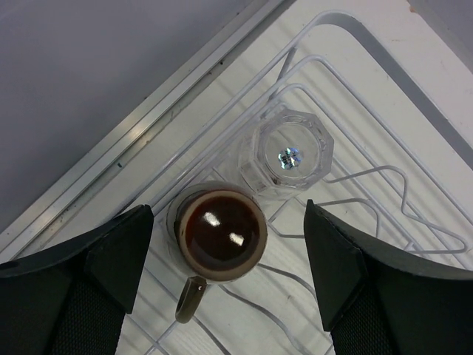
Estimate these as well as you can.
> Fingertips to the dish rack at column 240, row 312: how far? Tell me briefly.
I estimate 12.6cm.
